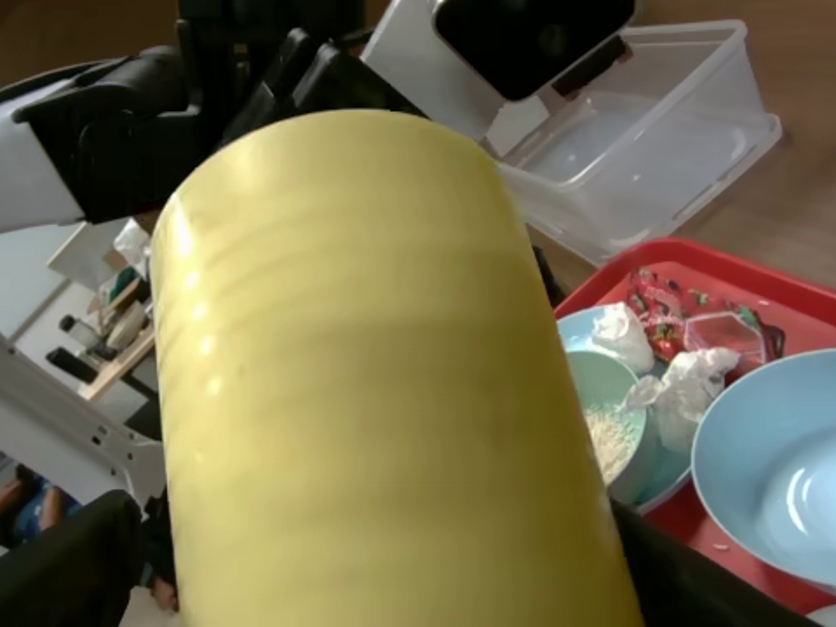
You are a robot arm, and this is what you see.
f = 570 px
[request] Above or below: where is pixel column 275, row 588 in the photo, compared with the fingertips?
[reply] below
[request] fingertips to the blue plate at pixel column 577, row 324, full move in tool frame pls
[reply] right: 6.8 inches, down: 4.9 inches, forward: 13.2 inches
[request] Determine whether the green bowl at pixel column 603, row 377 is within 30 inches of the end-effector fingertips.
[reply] yes
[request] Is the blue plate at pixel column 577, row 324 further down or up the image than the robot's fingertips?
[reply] up
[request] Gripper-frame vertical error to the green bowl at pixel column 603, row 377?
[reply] down: 5.2 inches
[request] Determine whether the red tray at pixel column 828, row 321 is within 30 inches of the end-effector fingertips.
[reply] yes
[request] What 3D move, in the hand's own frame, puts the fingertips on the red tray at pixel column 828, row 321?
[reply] right: 11.2 inches, down: 3.0 inches, forward: 9.4 inches
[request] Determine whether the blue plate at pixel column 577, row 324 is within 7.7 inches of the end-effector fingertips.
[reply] no
